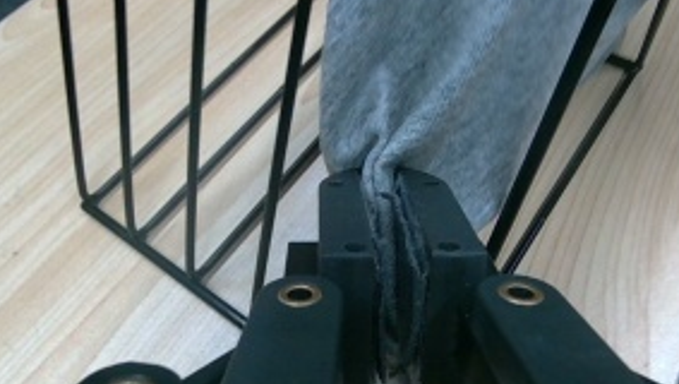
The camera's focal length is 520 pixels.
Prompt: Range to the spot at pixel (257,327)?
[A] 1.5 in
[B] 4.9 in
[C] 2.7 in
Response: [C]

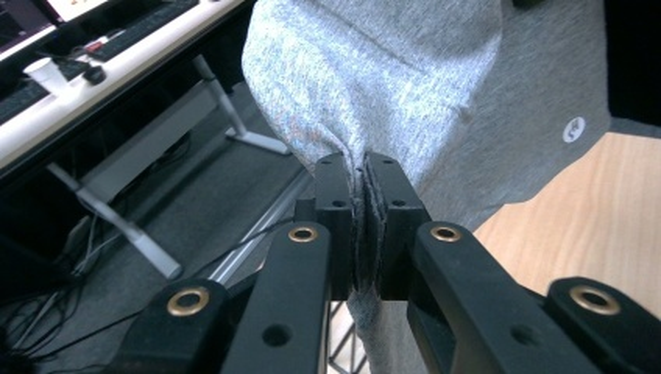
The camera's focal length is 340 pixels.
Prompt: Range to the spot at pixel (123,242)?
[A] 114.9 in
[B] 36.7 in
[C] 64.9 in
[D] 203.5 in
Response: [C]

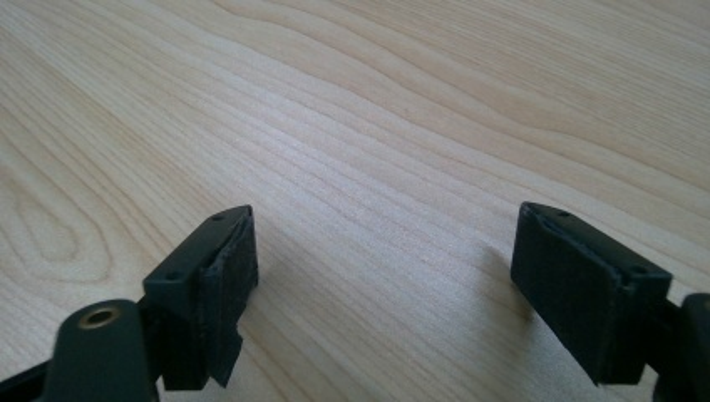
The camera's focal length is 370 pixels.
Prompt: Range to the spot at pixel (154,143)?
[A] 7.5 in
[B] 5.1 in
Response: [B]

